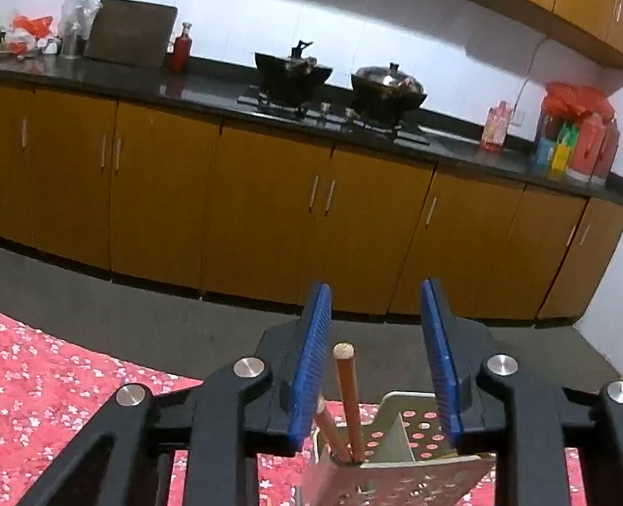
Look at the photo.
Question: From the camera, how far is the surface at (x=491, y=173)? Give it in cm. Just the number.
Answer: 139.9

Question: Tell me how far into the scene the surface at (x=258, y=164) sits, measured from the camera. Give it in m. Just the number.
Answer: 1.314

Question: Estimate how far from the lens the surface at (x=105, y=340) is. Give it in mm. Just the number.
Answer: 1233

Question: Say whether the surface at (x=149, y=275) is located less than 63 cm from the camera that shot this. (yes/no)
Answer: No

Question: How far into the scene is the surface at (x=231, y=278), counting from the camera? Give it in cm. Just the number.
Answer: 153.1

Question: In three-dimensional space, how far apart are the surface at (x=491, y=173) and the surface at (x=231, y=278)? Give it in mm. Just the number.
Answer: 1081

